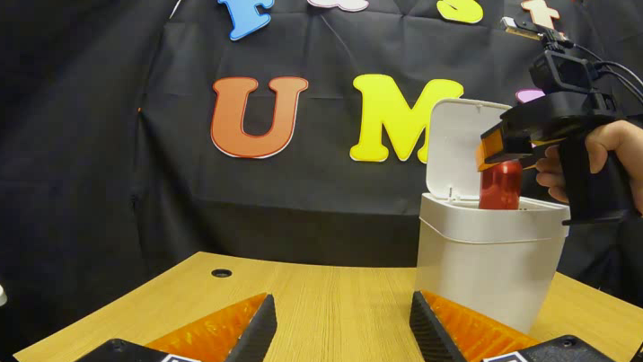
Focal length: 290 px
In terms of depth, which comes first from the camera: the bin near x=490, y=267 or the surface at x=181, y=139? the bin near x=490, y=267
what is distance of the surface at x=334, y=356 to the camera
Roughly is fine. 36cm
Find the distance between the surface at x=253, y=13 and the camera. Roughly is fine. 82cm
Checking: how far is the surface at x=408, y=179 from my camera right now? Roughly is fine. 79cm
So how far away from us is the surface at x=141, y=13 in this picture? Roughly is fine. 67cm
